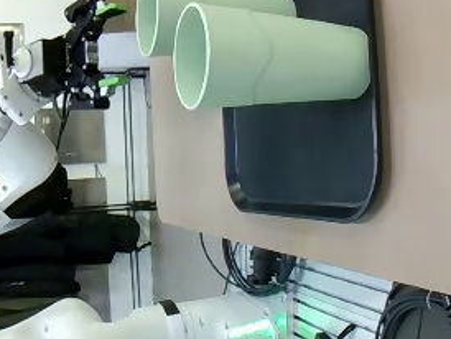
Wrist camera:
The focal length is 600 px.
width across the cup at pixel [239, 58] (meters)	0.073
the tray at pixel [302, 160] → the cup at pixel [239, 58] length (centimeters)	21.4
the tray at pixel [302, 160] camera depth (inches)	25.0
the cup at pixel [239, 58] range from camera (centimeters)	44.1
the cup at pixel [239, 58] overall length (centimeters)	17.1
